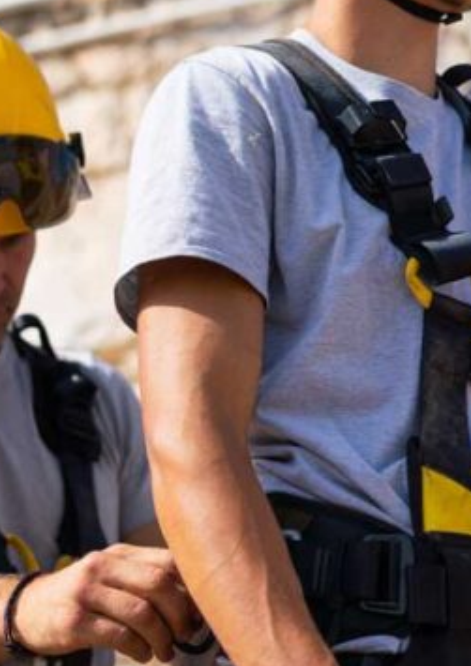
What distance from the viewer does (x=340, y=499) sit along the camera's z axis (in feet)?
7.90

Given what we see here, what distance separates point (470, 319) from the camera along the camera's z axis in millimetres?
2525

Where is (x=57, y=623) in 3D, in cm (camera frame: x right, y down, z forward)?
(-23, 37, 256)

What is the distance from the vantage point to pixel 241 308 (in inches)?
94.9

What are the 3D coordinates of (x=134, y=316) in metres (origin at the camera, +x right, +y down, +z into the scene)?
(-0.13, -0.02, 2.50)

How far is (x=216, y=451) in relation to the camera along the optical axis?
229cm

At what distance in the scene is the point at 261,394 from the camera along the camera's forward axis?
250 centimetres

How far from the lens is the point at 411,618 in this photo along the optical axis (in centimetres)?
234

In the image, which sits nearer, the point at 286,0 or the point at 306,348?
the point at 306,348

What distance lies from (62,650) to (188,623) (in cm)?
26

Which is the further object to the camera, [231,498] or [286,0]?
[286,0]

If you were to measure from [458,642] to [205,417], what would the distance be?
1.31 feet

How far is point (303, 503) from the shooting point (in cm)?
242

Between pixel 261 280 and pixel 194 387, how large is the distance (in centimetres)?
17

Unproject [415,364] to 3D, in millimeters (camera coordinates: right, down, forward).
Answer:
(222, 39, 2484)

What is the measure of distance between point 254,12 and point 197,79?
4083 millimetres

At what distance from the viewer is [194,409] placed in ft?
7.62

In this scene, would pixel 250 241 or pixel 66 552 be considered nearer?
pixel 250 241

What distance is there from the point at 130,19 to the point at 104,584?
173 inches

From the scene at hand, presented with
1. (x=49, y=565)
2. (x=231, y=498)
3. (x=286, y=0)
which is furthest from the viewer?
(x=286, y=0)

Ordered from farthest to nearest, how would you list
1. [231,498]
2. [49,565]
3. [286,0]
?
1. [286,0]
2. [49,565]
3. [231,498]

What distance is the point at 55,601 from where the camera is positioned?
2.57 meters

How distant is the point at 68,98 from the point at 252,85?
167 inches
